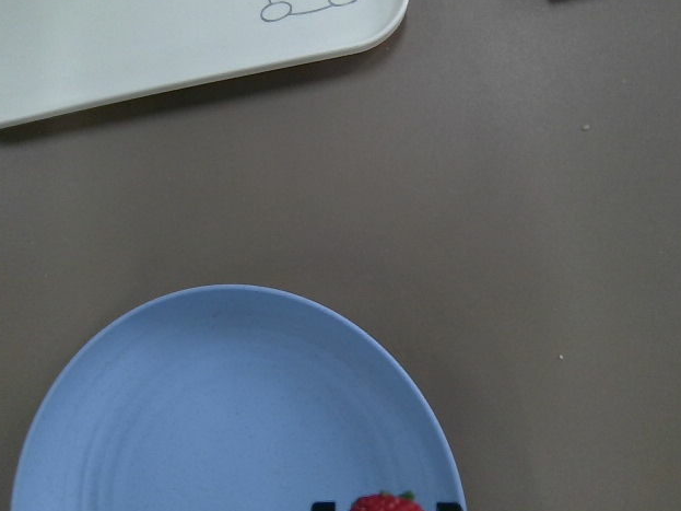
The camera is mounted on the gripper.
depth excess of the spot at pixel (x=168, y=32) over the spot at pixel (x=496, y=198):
45 millimeters
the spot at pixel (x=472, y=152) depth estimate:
266 millimeters
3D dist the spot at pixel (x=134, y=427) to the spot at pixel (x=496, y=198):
225 millimeters
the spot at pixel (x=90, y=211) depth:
297 millimeters
